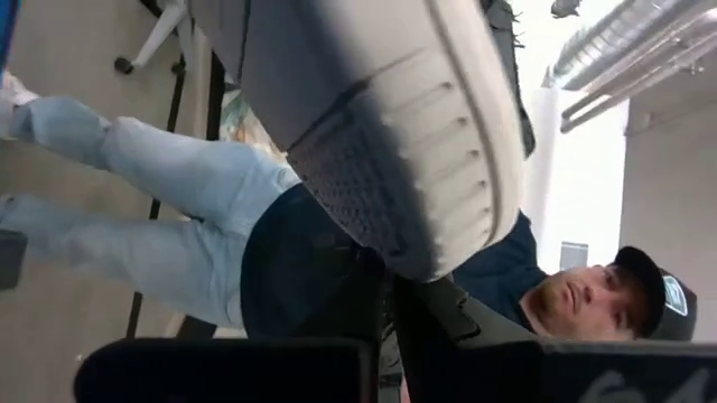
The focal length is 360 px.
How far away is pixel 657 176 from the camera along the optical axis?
2846 millimetres

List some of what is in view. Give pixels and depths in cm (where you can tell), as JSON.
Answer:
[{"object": "grey sole", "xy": [381, 147]}, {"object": "seated person", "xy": [169, 190], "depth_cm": 79.8}]

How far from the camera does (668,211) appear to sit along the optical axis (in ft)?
8.892

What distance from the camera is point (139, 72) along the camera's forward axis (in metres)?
1.595

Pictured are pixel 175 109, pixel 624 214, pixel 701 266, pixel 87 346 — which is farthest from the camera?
pixel 624 214

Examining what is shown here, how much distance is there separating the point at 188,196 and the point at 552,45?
3.836 metres

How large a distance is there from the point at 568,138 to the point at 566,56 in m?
0.830

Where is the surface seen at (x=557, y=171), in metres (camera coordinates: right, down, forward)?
(1.771, -0.295, 3.252)

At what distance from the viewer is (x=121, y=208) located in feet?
4.841

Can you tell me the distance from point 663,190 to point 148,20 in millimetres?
3563

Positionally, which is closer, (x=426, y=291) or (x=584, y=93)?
(x=426, y=291)

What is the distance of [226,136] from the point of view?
7.115 feet

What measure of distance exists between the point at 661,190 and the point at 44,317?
3.786 meters

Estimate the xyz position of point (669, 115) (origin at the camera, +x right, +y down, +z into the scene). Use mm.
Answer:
(2398, -690, 2789)

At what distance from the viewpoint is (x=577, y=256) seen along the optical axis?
322.4cm

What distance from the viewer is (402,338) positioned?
90 millimetres

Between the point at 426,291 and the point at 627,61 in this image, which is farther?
the point at 627,61

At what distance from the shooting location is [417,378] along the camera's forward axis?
0.077 m
